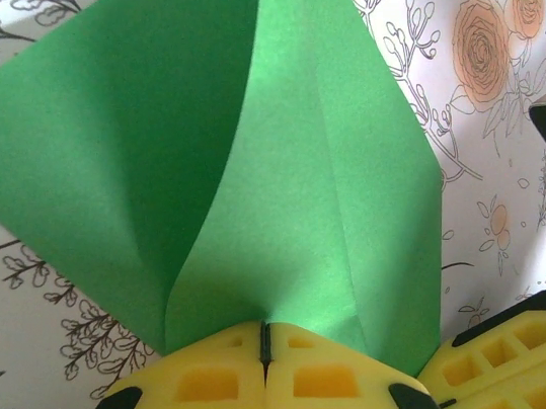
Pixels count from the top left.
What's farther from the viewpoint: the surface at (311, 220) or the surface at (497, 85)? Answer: The surface at (497, 85) lies farther out.
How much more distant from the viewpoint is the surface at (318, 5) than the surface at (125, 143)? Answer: Roughly 2.4 centimeters farther from the camera.
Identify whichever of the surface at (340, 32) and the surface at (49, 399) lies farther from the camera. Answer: It's the surface at (340, 32).
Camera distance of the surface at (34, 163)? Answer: Around 6.3 centimeters.
